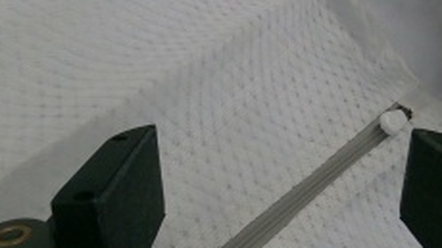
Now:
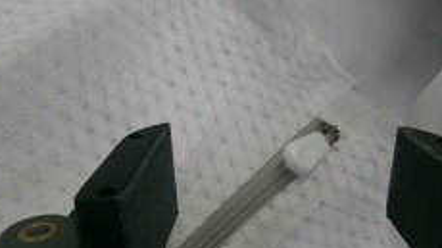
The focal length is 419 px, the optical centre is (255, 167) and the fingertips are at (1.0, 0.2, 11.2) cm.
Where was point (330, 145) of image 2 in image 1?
[407, 119]
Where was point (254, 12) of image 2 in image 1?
[352, 29]
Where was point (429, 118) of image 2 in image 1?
out of view
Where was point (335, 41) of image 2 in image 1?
[405, 53]
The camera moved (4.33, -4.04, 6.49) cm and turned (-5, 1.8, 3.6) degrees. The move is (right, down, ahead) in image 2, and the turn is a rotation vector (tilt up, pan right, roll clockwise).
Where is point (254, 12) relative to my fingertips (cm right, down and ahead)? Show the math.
Match in image 1: (352, 29)
Lens distortion: small
Without the rotation = (352, 29) rotated by (5, -1.8, -3.6) degrees = (331, -17)
Shift in x = 331 - 254 = 77 px
Pixels from centre = 331 - 255 = 76 px
Depth = (focal length * move right - pixels from centre * move ahead) / shift = (419 * 4.33 - 76 * 6.49) / 77 = (1814.27 - 493.24) / 77 = 1321.03 / 77 = 17.2 cm
Right of the camera = (x - centre x) * depth / focal length = (254 - 255) * 17.2 / 419 = 0.0 cm
Down from the camera = (y - centre y) * depth / focal length = (12 - 167) * 17.2 / 419 = -6.4 cm
From the fingertips = (right, down, depth) - fingertips = (0.0, -6.4, 17.2) - (1.0, 0.2, 11.2) = (-1.0, -6.6, 6.0) cm
Between the fingers? no
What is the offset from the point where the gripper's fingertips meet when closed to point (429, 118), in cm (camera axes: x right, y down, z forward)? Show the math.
Match in image 1: out of view, so can't triangulate
Depth by eye ~ 15.7 cm
Right of the camera = (x - centre x) * depth / focal length = (429 - 255) * 15.7 / 419 = 6.5 cm
Down from the camera = (y - centre y) * depth / focal length = (118 - 167) * 15.7 / 419 = -1.8 cm
From the fingertips = (right, down, depth) - fingertips = (6.5, -1.8, 15.7) - (1.0, 0.2, 11.2) = (5.5, -2.0, 4.5) cm
Between the fingers? no
